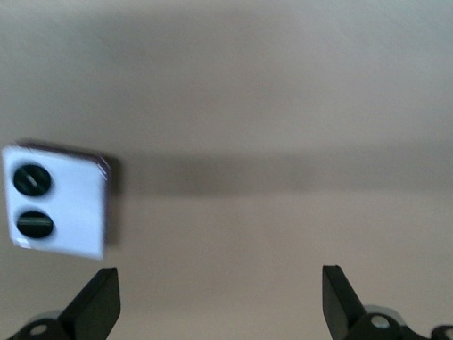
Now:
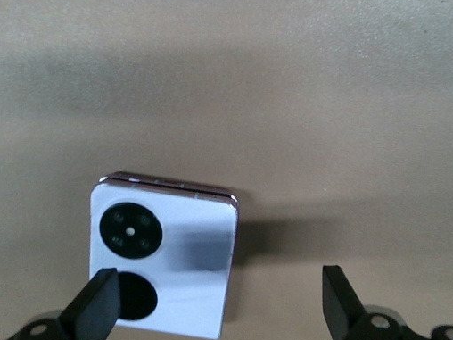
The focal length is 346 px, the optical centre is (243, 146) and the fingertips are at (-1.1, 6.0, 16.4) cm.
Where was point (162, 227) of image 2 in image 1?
[53, 179]
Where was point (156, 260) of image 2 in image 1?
[50, 200]
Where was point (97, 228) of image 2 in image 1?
[11, 178]
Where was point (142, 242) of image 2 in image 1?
[40, 189]
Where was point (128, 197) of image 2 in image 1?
[30, 159]
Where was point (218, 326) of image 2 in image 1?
[97, 245]
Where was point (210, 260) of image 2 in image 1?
[86, 201]
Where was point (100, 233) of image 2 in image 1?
[13, 182]
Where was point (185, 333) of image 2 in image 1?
[77, 249]
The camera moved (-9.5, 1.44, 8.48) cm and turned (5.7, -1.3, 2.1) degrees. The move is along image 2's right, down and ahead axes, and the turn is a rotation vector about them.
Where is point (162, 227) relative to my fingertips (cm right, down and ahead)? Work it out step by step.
In image 1: (53, 179)
Lens distortion: small
Without the rotation = (53, 179) rotated by (-5.7, 1.3, -2.1) degrees = (62, 220)
Disparity in x = 62 - 162 = -100 px
Pixels from centre = 62 - 243 = -181 px
Depth = (focal length × move right - pixels from centre × move ahead) / disparity = (346 × (-9.5) - (-181) × 8.48) / (-100) = (-3287 - (-1534.88)) / (-100) = -1752.12 / (-100) = 17.5 cm
Right of the camera = (x - centre x) × depth / focal length = (162 - 243) × 17.5 / 346 = -4.1 cm
Down from the camera = (y - centre y) × depth / focal length = (227 - 146) × 17.5 / 346 = 4.1 cm
From the fingertips = (right, down, depth) - fingertips = (-4.1, 4.1, 17.5) - (-1.1, 6.0, 16.4) = (-3.0, -1.9, 1.1) cm
If I closed now, would that point be between the fingertips? maybe
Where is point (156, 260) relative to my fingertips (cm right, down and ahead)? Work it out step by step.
In image 1: (50, 200)
Lens distortion: small
Without the rotation = (50, 200) rotated by (-5.7, 1.3, -2.1) degrees = (59, 242)
Disparity in x = 59 - 156 = -97 px
Pixels from centre = 59 - 243 = -184 px
Depth = (focal length × move right - pixels from centre × move ahead) / disparity = (346 × (-9.5) - (-184) × 8.48) / (-97) = (-3287 - (-1560.32)) / (-97) = -1726.68 / (-97) = 17.8 cm
Right of the camera = (x - centre x) × depth / focal length = (156 - 243) × 17.8 / 346 = -4.5 cm
Down from the camera = (y - centre y) × depth / focal length = (260 - 146) × 17.8 / 346 = 5.9 cm
From the fingertips = (right, down, depth) - fingertips = (-4.5, 5.9, 17.8) - (-1.1, 6.0, 16.4) = (-3.4, -0.1, 1.4) cm
If I closed now, would that point be between the fingertips? maybe
